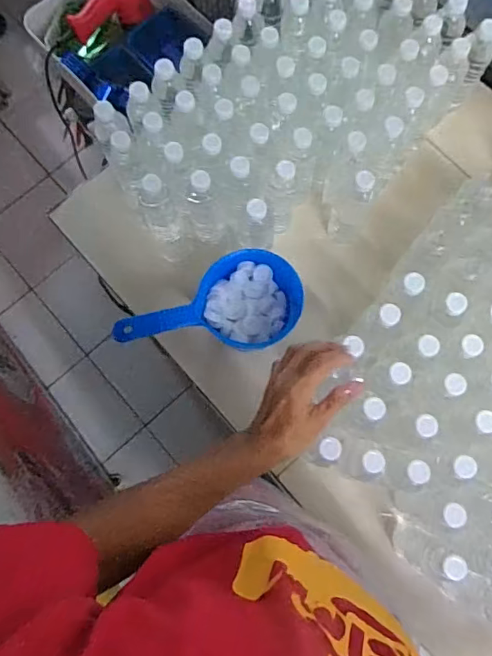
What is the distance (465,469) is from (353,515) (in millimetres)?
216

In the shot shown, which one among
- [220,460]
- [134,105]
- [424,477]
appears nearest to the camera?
[220,460]

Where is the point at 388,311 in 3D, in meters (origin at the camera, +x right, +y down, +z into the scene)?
(0.186, -0.021, 0.647)

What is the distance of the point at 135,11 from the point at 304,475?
102.8 centimetres

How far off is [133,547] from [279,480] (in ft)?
1.172

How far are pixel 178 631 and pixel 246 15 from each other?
0.830m

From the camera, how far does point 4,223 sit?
182.6cm

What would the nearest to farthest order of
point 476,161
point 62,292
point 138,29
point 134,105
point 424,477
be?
1. point 424,477
2. point 134,105
3. point 476,161
4. point 138,29
5. point 62,292

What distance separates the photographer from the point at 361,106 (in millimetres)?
729

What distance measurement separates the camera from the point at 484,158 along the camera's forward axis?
94.2 cm

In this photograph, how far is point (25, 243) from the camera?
179.0 centimetres

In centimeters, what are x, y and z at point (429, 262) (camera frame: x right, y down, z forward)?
(27.4, -9.8, 73.9)

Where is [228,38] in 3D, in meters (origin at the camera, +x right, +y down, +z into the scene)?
(-0.027, -0.449, 0.769)

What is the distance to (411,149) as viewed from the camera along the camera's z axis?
881 millimetres

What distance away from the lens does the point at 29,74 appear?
1.936m

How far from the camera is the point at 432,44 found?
2.543 ft

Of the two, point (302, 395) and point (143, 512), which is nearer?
point (143, 512)

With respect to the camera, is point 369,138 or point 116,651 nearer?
point 116,651

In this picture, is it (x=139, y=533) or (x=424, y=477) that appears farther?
(x=424, y=477)

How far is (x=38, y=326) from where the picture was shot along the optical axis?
1.758m

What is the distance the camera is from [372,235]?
2.756 ft

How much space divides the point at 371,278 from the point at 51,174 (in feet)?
4.757

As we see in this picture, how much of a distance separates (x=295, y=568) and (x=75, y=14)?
1168 mm
